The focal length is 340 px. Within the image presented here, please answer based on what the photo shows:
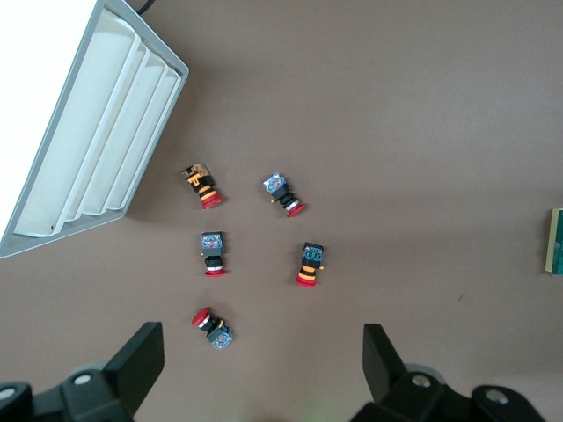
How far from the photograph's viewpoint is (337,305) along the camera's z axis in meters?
0.651

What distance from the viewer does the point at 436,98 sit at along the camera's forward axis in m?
0.597

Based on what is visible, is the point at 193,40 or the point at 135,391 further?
the point at 193,40

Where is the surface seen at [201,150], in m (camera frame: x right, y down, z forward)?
(-0.146, -0.114, 0.606)

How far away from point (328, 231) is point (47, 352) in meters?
0.592

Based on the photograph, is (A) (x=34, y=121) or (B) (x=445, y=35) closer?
(A) (x=34, y=121)

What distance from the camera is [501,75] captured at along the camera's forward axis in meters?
0.593

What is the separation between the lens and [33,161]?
12.64 inches

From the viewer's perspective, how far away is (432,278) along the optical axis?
0.646m

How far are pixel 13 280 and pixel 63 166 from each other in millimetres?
415

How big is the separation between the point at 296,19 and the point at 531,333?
29.09 inches

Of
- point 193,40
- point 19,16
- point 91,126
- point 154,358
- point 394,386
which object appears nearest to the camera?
point 394,386

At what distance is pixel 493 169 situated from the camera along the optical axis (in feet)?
2.026

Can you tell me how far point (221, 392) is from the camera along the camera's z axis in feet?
2.214

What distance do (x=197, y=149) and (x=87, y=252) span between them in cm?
28.3

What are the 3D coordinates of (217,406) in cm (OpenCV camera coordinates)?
(-13.4, 38.5, 67.9)

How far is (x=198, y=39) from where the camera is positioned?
1.898 ft

